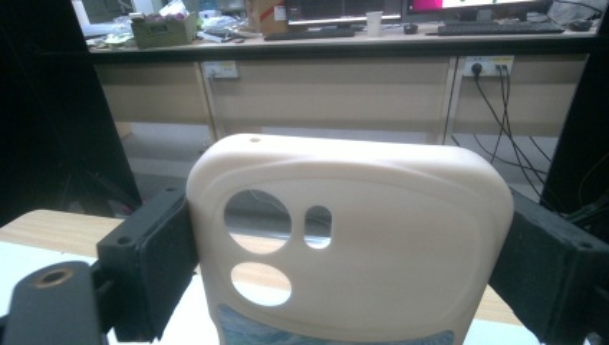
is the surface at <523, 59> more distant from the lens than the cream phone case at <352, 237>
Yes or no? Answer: yes
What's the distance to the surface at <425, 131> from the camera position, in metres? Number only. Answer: 1.467
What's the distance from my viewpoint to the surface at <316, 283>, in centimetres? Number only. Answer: 8.4
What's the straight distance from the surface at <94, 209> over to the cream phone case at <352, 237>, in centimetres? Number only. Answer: 168.3
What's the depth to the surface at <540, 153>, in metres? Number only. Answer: 1.487
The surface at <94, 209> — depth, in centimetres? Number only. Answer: 143.5
